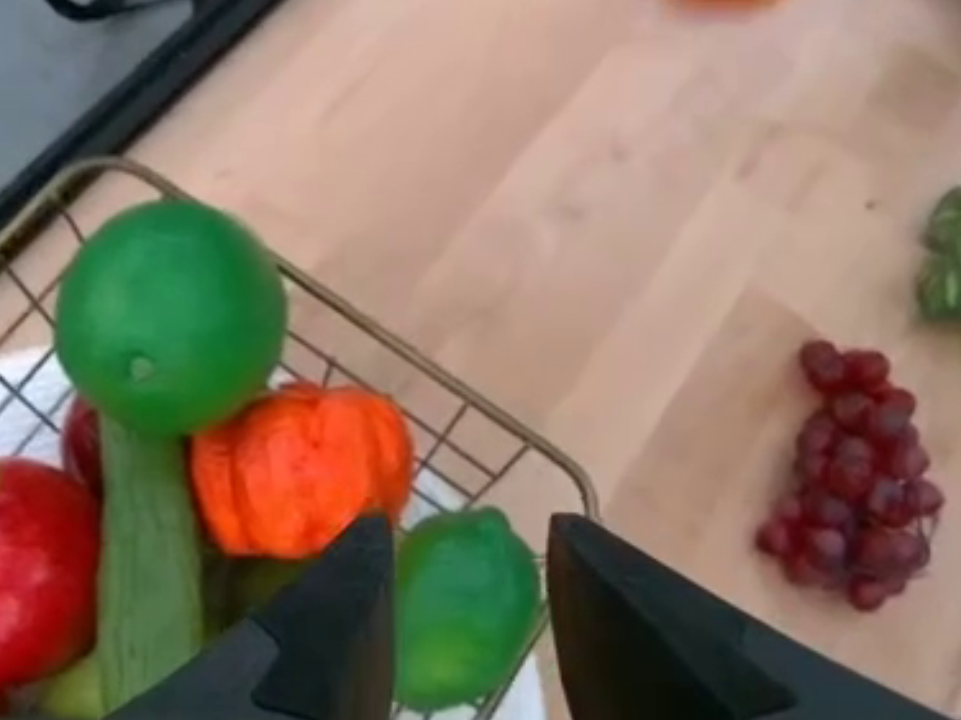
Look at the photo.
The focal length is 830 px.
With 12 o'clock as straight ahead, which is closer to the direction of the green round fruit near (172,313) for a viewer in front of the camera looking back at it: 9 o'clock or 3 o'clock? 3 o'clock
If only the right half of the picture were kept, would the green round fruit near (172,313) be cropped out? Yes
